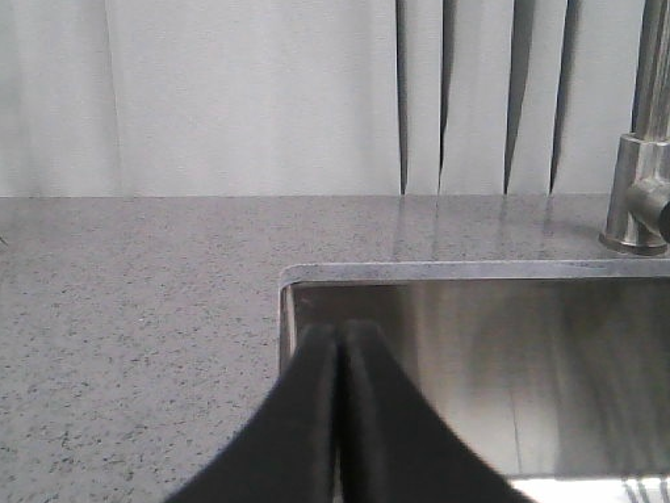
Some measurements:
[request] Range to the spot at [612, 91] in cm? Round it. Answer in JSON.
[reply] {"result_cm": 62}
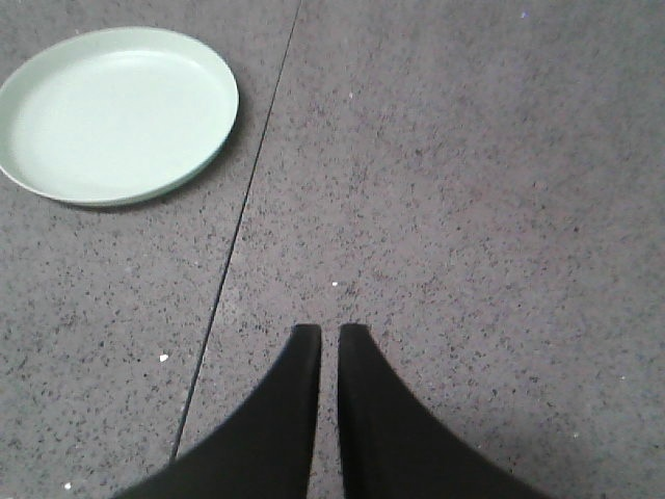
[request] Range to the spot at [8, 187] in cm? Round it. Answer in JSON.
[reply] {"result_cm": 38}
